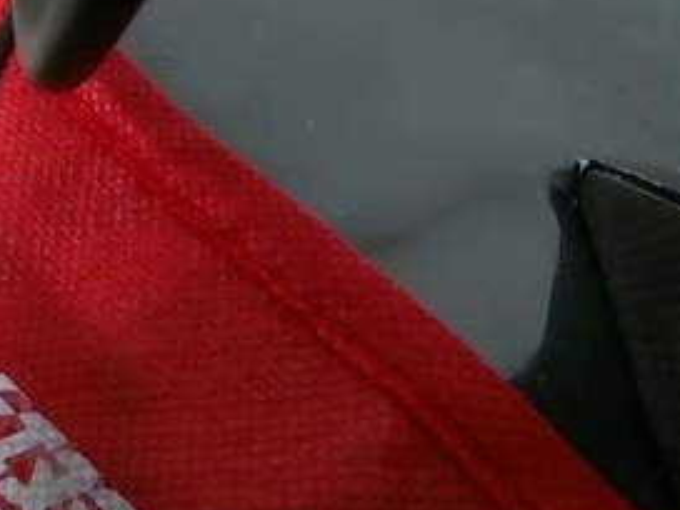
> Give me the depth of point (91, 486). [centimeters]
around 8.7 cm
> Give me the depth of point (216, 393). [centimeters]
around 9.2 cm
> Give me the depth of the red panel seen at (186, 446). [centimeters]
around 9.0 cm
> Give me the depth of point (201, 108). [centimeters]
around 11.1 cm
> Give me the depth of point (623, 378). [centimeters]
around 10.4 cm
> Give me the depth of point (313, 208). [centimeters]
around 10.9 cm
